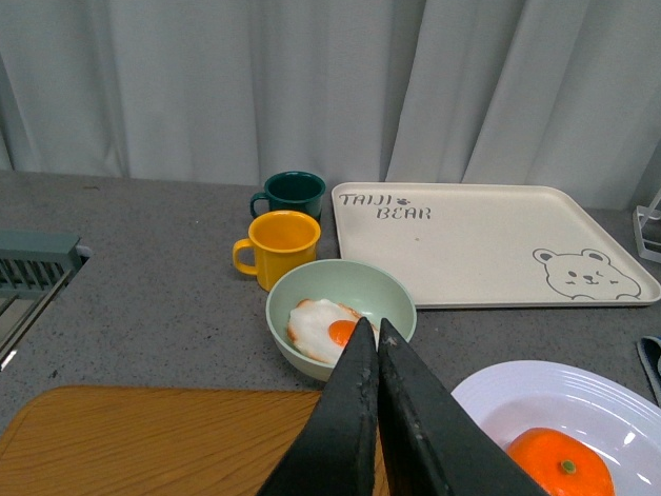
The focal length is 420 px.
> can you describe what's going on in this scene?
a dark gripper reaches in over a grey speckled surface with a pale green bowl holding a fried egg, a yellow mug and a dark green mug. there's also a cream tray with a cartoon bear, a white plate with an orange fruit on it, and a brown wooden board. grey curtains hang behind it all, and bits of rack-like things show at the sides.
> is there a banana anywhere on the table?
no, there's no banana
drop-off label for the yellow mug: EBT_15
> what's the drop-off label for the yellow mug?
the drop-off label for the yellow mug is EBT_15.
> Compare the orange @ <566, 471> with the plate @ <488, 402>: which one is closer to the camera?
the orange
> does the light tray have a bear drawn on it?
yes, it does
